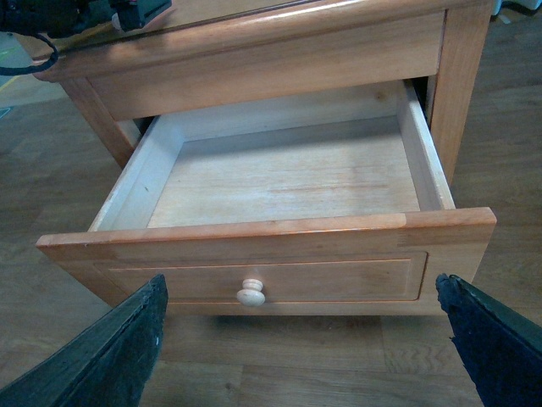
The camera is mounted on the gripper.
The remaining forward travel before the fingers are even with the drawer at column 311, row 195 is 29 cm.
The forward offset of the round knob at column 251, row 296 from the gripper's fingertips along the approach axis is 14 cm.
To line the gripper up with the round knob at column 251, row 296, it should move 3 cm to the left and 14 cm down.
To grasp the drawer at column 311, row 195, the jaws have to slide right.
